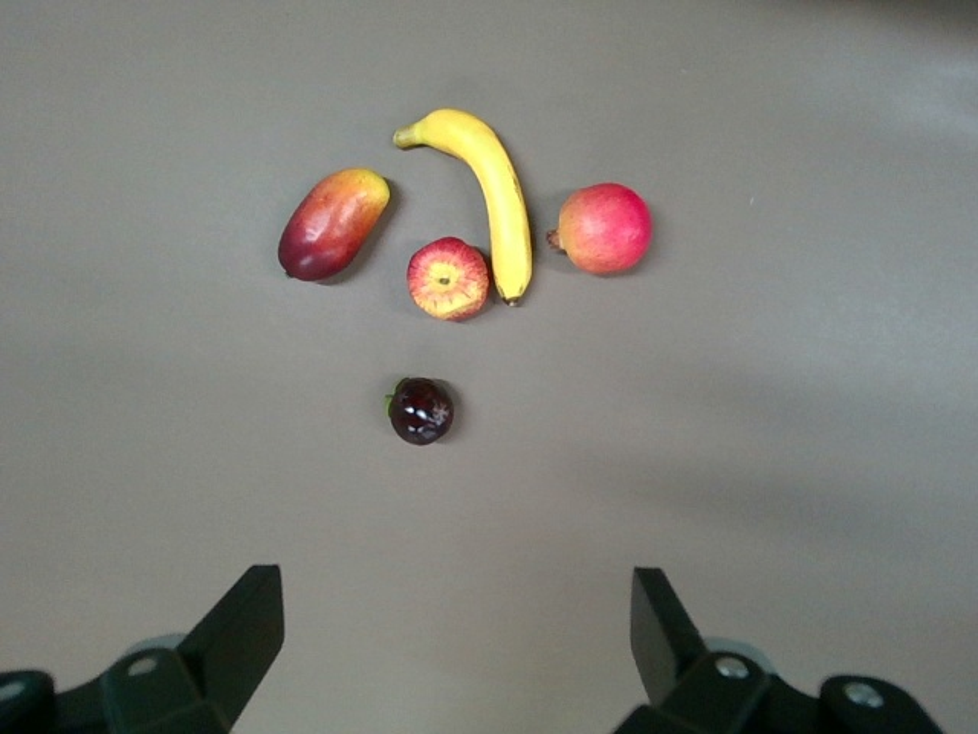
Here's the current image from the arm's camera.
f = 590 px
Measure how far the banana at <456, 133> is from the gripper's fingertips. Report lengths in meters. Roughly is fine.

0.45 m

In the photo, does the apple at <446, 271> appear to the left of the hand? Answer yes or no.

Yes

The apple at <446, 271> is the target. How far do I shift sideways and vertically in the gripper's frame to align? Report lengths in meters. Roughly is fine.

Left: 0.03 m and up: 0.12 m

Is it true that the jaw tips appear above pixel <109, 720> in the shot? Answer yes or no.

Yes

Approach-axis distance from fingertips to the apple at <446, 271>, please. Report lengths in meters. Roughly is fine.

0.35 m

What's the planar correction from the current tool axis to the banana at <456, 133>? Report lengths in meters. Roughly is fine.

Left: 0.02 m and up: 0.24 m

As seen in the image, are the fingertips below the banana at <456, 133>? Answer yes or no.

Yes

